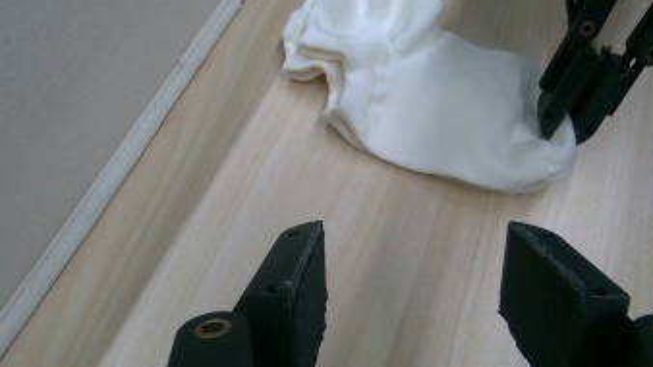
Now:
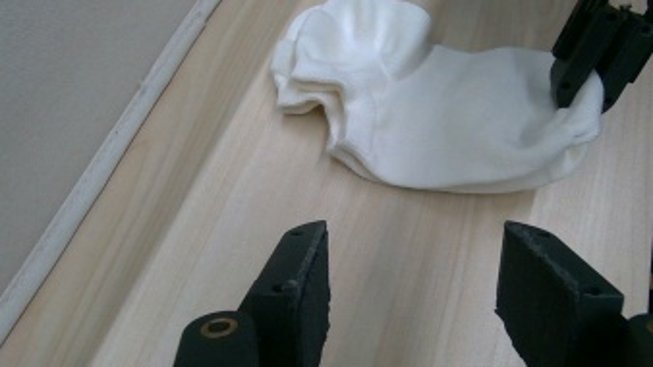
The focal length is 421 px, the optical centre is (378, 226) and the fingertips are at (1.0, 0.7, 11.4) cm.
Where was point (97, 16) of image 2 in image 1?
out of view
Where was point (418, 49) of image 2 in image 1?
[426, 31]
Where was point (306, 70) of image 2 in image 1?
[312, 37]
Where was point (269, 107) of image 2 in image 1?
[279, 73]
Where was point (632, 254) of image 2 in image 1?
[650, 245]
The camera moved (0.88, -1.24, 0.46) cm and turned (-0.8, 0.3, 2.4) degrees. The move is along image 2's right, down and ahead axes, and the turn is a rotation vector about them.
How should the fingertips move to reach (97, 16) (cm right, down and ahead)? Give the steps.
Match in image 1: out of view, so can't triangulate
Estimated depth ≈ 15.9 cm
Right of the camera = (x - centre x) × depth / focal length = (97 - 378) × 15.9 / 421 = -10.6 cm
Down from the camera = (y - centre y) × depth / focal length = (16 - 226) × 15.9 / 421 = -7.9 cm
Offset = (right, down, depth) - fingertips = (-10.6, -7.9, 15.9) - (1.0, 0.7, 11.4) = (-11.6, -8.6, 4.5) cm
Between the fingers? no
